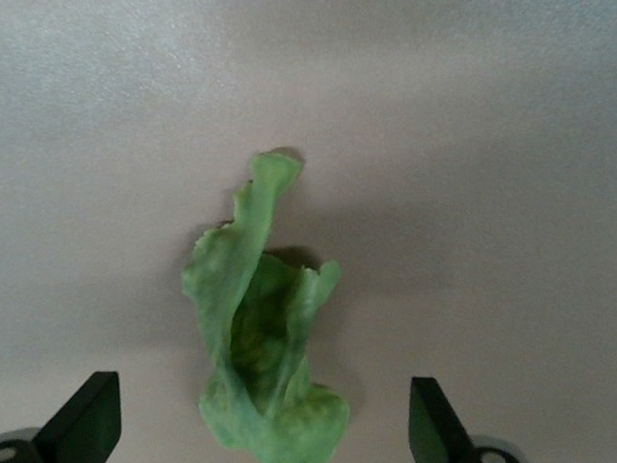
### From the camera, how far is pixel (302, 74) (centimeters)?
The depth is 17.0 cm.

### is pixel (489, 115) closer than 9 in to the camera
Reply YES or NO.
YES

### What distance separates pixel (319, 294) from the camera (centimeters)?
Its depth is about 17.7 cm.

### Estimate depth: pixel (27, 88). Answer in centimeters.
About 17.0 cm.

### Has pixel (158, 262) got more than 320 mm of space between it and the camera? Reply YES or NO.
NO

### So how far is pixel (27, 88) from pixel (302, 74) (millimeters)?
Around 98 mm.

